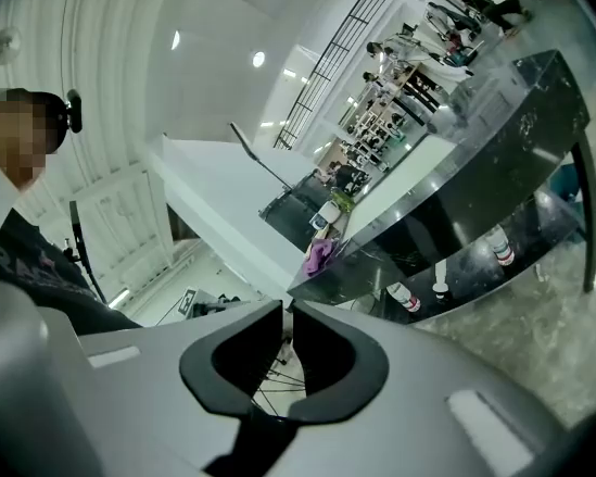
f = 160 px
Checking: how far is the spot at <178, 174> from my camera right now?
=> The camera is 102.4 cm from the spot at <178, 174>.
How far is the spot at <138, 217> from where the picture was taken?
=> I'd estimate 178.0 cm.
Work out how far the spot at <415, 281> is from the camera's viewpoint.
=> That's 72.7 cm.
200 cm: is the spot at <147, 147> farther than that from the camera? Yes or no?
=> no
